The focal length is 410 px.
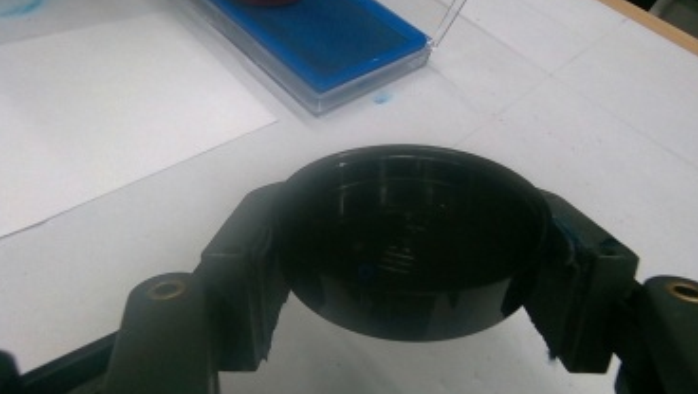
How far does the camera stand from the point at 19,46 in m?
0.200

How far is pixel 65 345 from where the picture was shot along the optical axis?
0.412 ft

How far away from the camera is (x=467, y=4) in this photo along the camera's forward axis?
305 mm

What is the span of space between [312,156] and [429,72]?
0.101 m

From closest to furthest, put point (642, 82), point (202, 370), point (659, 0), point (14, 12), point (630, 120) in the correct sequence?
point (202, 370) < point (14, 12) < point (630, 120) < point (642, 82) < point (659, 0)

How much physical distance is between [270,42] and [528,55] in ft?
0.574

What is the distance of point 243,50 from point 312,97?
0.055 metres

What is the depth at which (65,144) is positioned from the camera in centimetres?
17.0

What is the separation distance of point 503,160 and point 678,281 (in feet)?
0.480

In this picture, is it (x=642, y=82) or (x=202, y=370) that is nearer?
(x=202, y=370)

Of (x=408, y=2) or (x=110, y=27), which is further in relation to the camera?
(x=408, y=2)

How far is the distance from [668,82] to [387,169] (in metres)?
0.283

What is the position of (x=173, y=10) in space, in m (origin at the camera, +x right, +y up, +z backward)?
(-0.099, 0.106, -0.238)

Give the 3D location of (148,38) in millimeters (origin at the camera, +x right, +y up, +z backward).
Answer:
(-104, 82, -219)

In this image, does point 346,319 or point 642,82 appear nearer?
point 346,319

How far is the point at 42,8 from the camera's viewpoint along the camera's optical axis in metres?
0.219

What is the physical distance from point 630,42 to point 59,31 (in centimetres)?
38.0

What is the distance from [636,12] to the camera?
402mm

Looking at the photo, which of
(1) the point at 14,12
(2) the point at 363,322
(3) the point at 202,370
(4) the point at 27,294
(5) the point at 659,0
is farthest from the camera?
(5) the point at 659,0

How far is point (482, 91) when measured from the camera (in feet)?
0.787

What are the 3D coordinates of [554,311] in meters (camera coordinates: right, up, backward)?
(0.041, -0.023, -0.081)

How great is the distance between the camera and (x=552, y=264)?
0.082m

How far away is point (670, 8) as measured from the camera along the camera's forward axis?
1.284m
